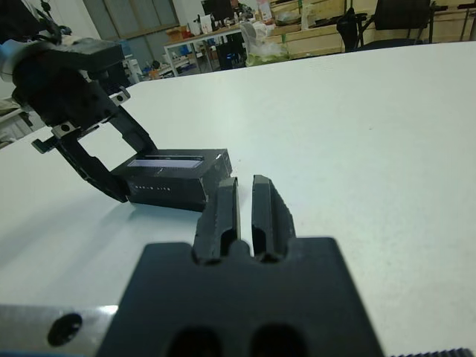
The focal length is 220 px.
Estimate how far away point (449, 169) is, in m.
0.180
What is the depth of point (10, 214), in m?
0.283
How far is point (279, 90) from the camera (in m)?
0.437
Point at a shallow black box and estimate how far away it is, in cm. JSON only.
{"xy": [177, 178], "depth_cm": 19.2}
